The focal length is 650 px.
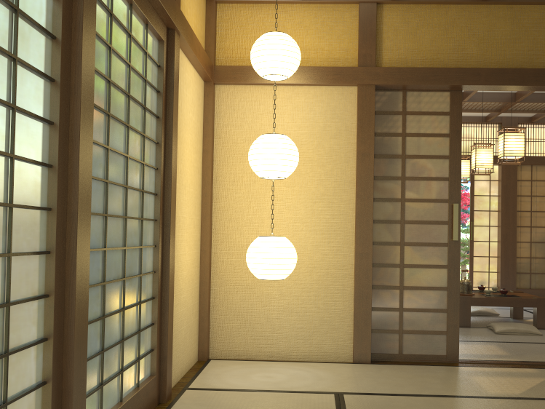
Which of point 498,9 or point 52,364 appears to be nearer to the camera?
point 52,364

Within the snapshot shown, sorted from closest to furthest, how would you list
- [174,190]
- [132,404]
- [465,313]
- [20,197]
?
[20,197] → [132,404] → [174,190] → [465,313]

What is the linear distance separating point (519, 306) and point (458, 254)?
246 centimetres

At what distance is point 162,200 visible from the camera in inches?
150

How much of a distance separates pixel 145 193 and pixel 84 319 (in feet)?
4.01

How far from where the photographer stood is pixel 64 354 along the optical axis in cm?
233

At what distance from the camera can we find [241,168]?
5271 millimetres

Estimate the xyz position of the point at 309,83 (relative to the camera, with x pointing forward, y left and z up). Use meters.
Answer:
(5.20, -0.30, 0.97)

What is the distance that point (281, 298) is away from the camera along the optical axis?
5.20m

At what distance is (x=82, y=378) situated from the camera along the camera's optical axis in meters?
2.41

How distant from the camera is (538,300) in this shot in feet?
23.6

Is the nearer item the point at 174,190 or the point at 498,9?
the point at 174,190

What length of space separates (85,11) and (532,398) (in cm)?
342

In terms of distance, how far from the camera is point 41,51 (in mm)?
2203

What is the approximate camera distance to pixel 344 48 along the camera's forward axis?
527 centimetres

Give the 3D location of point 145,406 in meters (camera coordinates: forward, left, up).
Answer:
(3.49, 0.69, -1.10)

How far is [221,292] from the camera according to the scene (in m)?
5.23

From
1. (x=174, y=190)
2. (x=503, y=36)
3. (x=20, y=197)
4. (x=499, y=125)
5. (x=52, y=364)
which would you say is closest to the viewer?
(x=20, y=197)

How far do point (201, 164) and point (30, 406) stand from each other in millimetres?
3175

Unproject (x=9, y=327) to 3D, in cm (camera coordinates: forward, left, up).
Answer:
(196, 79, -37)

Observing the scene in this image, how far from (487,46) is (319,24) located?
53.6 inches

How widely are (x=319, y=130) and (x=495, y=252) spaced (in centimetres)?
630

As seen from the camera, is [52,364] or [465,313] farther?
[465,313]
